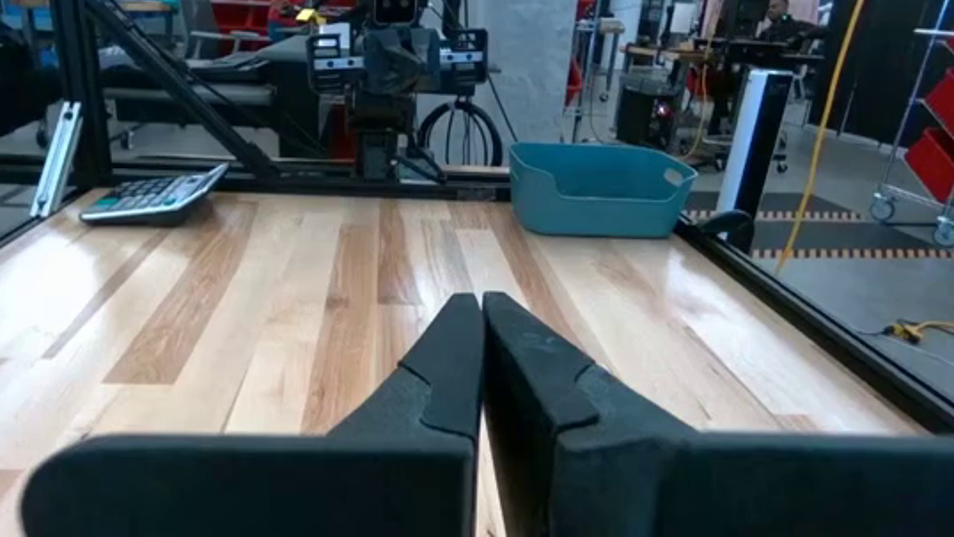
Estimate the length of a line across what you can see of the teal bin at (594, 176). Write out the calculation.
Actual size ≈ 19.4 cm
Edges: (513, 187), (687, 194)
Size in pixels = √((687 − 513)² + (194 − 187)²) = 174 px
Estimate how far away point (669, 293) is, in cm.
53.7
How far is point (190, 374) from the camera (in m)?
0.382
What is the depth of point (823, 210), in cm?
357.2
